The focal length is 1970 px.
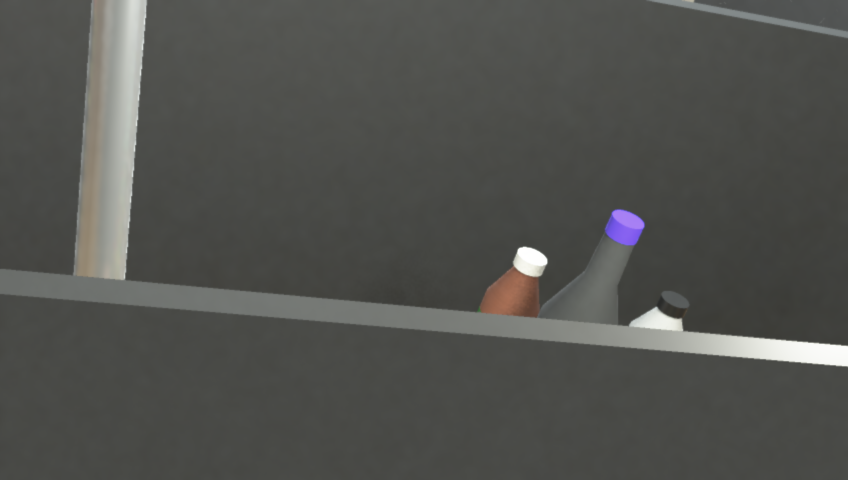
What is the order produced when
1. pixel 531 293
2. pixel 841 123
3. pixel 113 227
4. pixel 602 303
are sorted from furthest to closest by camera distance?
pixel 841 123 > pixel 531 293 > pixel 602 303 > pixel 113 227

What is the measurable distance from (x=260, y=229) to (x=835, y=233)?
789 millimetres

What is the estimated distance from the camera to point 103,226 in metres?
1.582

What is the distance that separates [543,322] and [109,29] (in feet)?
2.039

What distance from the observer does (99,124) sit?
154.7cm

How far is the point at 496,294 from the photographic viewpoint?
190.0cm

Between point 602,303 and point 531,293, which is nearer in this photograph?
point 602,303

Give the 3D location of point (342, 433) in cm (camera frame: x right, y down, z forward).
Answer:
(-4.1, 9.7, 98.3)

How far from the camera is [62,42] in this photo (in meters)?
1.993

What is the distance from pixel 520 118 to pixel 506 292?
0.409 meters

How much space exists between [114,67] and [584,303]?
0.483m

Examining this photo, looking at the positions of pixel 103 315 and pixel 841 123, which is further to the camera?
pixel 841 123

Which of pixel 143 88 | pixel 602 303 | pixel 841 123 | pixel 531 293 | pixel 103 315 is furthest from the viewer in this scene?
pixel 841 123

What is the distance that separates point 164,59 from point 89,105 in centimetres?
50.7

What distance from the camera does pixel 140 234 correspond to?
216.1cm

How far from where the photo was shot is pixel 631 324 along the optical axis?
78.43 inches

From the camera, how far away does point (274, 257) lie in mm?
2245

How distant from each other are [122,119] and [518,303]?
0.501 m

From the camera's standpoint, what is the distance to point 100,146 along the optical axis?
1.554 meters

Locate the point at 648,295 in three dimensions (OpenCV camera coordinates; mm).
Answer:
(284, 70, 2490)

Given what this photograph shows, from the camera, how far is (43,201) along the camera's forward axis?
2.092m

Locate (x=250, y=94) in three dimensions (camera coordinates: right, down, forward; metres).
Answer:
(-0.186, -0.156, 2.108)

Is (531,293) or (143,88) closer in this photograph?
(531,293)
